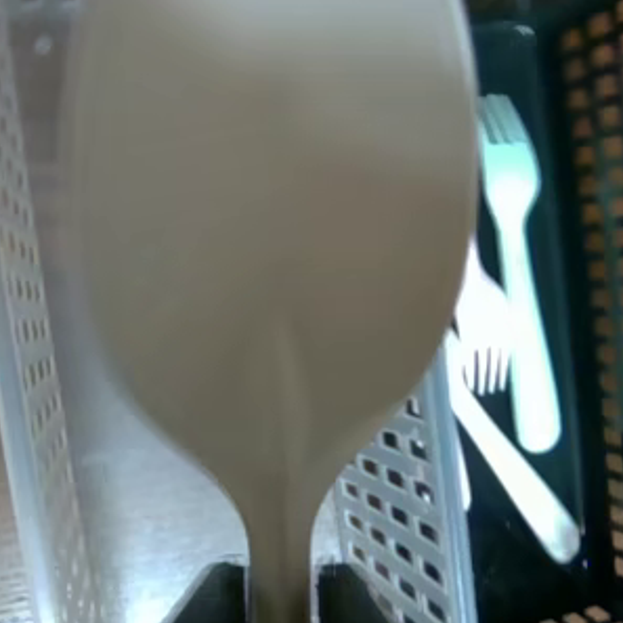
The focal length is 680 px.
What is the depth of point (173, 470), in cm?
27.4
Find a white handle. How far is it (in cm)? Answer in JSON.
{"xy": [546, 514], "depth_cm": 30.7}
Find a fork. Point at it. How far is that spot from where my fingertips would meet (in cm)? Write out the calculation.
Where the fingertips would meet: pixel (267, 599), depth ≈ 9.5 cm
Fork: pixel (508, 149), depth ≈ 28.9 cm
Forward = object depth − fingertip depth = 28.9 − 9.5 = 19.4 cm
Right of the fingertips ≈ 10.1 cm
Down from the fingertips ≈ -12.2 cm
Total distance = √(forward² + right² + down²) = √(19.4² + 10.1² + (-12.2)²) = 25.0 cm
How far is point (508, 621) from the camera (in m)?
0.311
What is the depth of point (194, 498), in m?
0.278
